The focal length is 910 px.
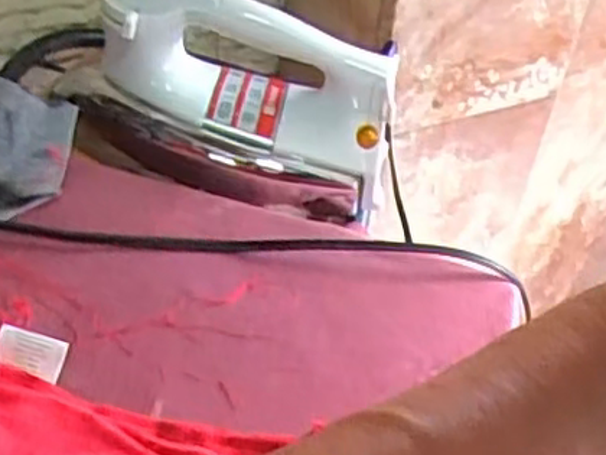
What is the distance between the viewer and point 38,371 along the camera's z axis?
0.42 meters

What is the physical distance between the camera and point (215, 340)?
486 millimetres

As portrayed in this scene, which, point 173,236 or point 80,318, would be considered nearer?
point 80,318

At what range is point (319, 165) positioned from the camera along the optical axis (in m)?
0.60

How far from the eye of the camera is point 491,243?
943 mm

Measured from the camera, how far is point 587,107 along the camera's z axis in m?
0.88

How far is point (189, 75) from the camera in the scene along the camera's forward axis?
59.9 centimetres

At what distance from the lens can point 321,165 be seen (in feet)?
1.97

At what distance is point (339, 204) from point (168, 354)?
0.634ft

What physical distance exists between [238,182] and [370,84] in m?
0.11

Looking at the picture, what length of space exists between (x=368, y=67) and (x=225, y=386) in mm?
232

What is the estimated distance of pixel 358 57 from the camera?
586 mm

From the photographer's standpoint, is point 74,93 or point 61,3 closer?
point 74,93

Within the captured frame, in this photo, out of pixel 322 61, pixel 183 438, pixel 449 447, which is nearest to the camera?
pixel 449 447

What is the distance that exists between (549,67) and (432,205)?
16.1 cm

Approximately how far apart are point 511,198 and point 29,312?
0.57 meters

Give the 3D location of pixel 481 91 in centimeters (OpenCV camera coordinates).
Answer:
(15.0, -11.4, 77.5)

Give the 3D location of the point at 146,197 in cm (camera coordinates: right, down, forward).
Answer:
(-9.6, -1.9, 55.8)

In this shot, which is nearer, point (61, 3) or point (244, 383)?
point (244, 383)

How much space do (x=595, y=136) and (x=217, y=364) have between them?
1.895ft

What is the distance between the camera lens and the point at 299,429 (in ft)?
1.50

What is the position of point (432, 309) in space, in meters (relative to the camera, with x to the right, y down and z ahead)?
(0.076, 0.049, 0.542)

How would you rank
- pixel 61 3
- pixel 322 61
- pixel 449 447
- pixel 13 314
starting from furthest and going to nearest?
pixel 61 3 → pixel 322 61 → pixel 13 314 → pixel 449 447
